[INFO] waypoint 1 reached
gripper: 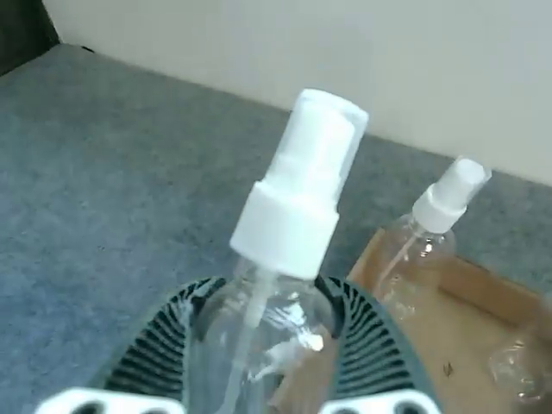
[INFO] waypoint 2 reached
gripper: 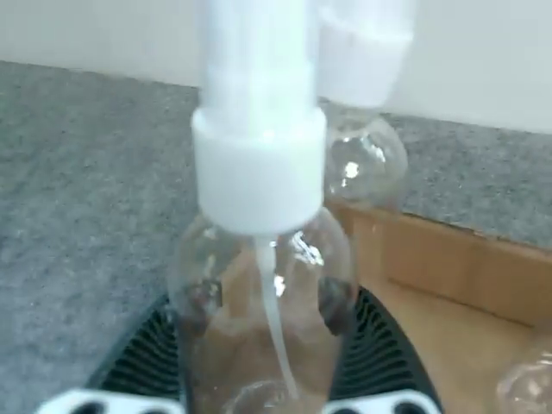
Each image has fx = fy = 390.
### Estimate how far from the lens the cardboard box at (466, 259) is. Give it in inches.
6.0 inches

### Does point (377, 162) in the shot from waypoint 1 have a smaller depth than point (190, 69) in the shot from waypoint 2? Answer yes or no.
no

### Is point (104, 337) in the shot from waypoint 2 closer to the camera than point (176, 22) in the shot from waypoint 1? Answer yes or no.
yes

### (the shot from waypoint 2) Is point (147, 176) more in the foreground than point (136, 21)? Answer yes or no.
yes

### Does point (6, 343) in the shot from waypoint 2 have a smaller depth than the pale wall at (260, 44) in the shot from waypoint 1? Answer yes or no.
yes

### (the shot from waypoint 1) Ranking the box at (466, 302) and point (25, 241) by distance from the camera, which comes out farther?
point (25, 241)

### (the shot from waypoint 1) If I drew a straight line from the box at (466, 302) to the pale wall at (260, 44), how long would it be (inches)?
12.9 inches

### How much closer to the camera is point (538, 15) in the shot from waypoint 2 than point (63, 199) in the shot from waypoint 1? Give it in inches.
6.7 inches

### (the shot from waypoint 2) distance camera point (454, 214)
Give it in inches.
8.3 inches

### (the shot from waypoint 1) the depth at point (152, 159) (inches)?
16.6 inches

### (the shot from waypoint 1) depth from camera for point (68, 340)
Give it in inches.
11.7 inches

